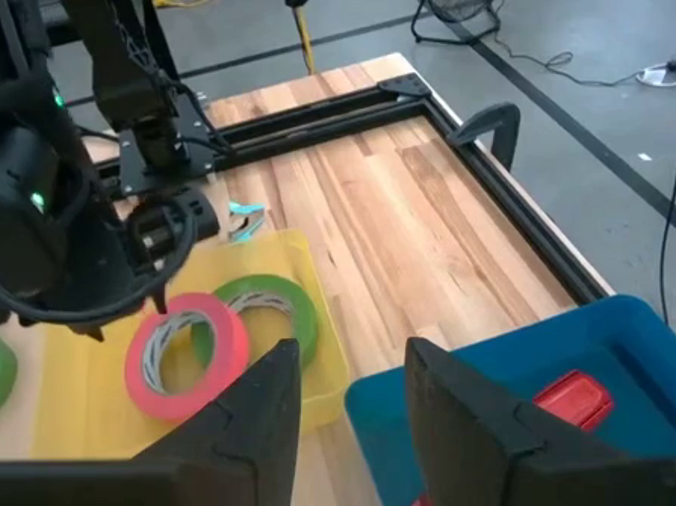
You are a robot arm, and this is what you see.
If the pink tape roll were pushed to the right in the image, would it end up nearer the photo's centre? yes
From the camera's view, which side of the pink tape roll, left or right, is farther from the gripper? left
